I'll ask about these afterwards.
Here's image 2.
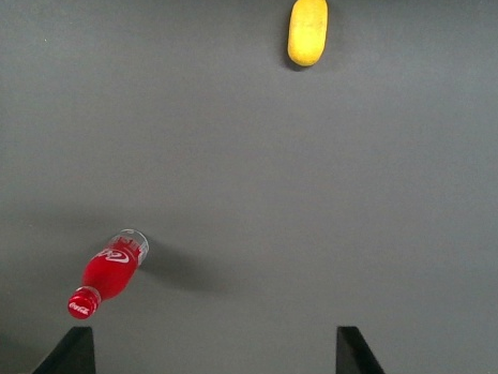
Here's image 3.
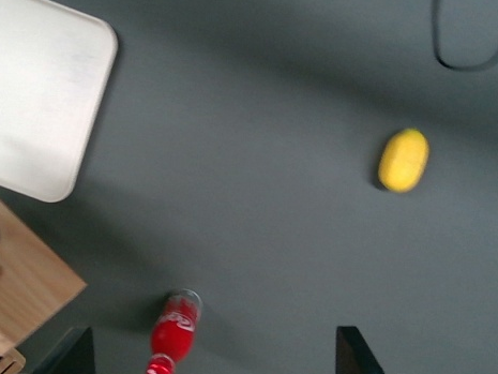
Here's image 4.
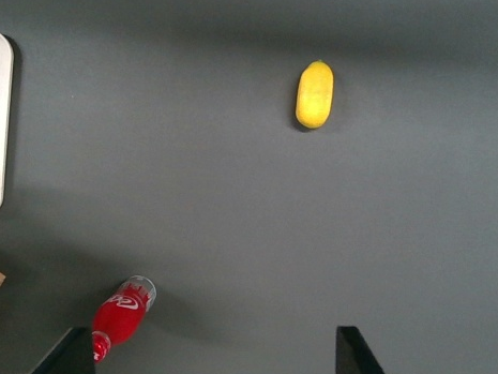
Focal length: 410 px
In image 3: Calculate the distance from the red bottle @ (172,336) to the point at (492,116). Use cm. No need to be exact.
54
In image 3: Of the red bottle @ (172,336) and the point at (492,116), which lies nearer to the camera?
red bottle @ (172,336)
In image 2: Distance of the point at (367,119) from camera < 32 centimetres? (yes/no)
no
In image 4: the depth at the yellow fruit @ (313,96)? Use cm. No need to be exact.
54
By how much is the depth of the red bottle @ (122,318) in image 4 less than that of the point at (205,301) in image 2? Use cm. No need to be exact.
13
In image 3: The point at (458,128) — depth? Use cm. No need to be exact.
60
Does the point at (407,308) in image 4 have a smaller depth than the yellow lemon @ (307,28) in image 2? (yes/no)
no
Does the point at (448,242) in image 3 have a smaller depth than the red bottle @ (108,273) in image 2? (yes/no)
no
